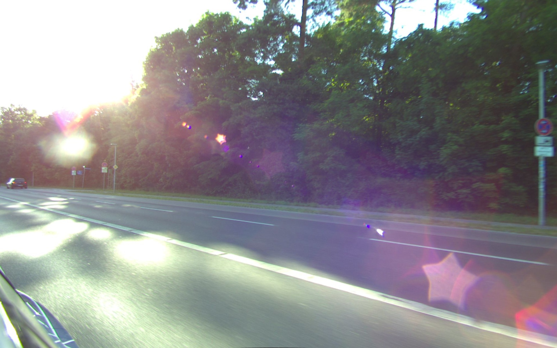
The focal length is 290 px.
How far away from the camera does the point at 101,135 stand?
4778 cm

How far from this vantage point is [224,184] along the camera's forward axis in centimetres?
2430

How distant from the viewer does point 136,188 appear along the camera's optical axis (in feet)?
112

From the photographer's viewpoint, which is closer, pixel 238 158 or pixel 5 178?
pixel 238 158

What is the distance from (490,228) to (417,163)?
27.6ft

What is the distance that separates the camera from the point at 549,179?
37.6 feet

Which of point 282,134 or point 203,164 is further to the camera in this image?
point 203,164

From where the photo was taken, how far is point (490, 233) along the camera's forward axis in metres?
7.35

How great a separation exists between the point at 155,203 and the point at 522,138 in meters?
18.7

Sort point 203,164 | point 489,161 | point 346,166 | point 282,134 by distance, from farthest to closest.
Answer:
1. point 203,164
2. point 282,134
3. point 346,166
4. point 489,161

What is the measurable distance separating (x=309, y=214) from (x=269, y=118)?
927cm

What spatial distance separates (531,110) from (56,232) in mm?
17413

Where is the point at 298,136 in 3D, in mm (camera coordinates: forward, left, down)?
(17326, -1490, -2154)

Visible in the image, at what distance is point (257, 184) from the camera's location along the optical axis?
23.2 meters

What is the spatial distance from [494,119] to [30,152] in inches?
2939

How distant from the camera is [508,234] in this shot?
7.28m

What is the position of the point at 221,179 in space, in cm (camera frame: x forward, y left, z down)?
(2498, 453, 54)

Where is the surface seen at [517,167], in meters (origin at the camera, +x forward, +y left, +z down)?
(12.30, -10.34, -0.23)

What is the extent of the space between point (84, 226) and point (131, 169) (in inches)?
1053

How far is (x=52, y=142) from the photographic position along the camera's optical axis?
54.0m

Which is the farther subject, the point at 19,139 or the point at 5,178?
the point at 5,178

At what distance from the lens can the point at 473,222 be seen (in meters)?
10.1

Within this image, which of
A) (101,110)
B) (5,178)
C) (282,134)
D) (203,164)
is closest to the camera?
(282,134)
